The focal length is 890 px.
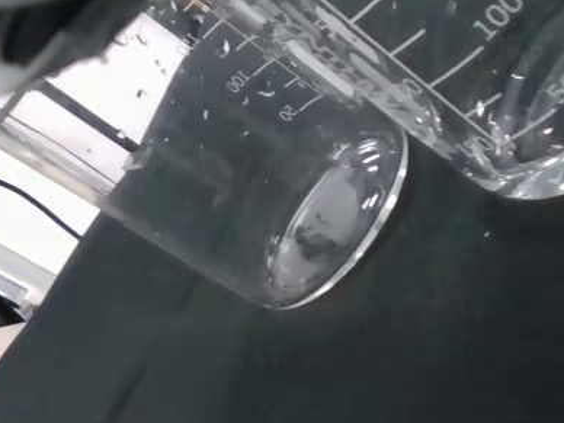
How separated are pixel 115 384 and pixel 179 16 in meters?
0.15

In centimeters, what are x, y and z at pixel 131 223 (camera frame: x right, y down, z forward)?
(-3.7, 0.3, 22.2)

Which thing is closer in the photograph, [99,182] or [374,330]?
[374,330]

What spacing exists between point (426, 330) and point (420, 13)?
64mm

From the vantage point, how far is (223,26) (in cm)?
21.3

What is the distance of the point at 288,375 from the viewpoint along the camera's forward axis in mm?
211

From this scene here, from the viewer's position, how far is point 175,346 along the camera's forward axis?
288mm

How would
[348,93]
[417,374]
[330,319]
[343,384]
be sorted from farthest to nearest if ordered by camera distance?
[348,93]
[330,319]
[343,384]
[417,374]

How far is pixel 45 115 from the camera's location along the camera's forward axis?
205 millimetres

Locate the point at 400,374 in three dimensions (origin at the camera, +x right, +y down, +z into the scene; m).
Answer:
(0.023, 0.032, 0.172)

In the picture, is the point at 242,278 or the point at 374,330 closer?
the point at 374,330

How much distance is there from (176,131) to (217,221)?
2.7cm

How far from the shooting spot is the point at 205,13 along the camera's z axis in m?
0.21

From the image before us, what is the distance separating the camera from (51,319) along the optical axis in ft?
1.51

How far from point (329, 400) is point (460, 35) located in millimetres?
85

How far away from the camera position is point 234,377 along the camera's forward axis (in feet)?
0.77

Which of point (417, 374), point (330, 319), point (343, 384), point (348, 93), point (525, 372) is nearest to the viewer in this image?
point (525, 372)

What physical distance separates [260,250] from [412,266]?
0.196 ft

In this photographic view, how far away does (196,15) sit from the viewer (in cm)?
21.0

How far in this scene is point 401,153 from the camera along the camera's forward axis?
22.5 centimetres

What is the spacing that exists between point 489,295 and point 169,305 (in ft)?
0.57

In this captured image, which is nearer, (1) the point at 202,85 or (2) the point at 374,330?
(2) the point at 374,330

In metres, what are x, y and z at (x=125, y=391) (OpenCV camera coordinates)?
(-0.053, 0.062, 0.303)
